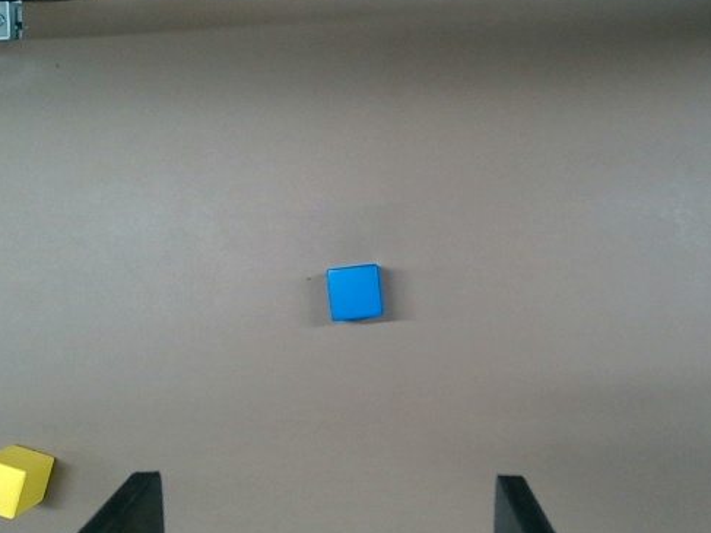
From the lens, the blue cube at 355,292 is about 53.7cm away.
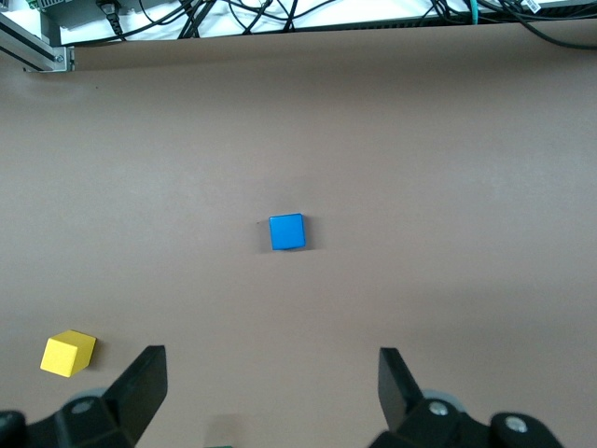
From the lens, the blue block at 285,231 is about 53.7cm away.
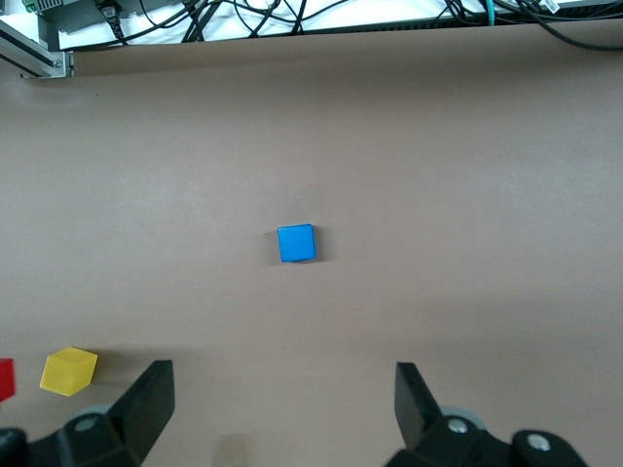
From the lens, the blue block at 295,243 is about 53.7cm away.
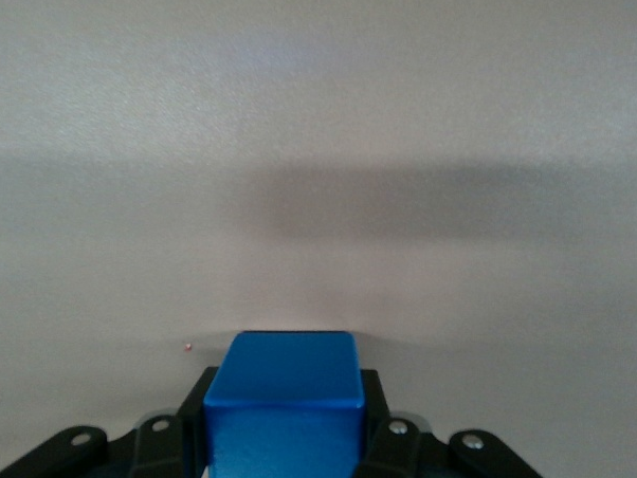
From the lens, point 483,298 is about 16.6cm away.
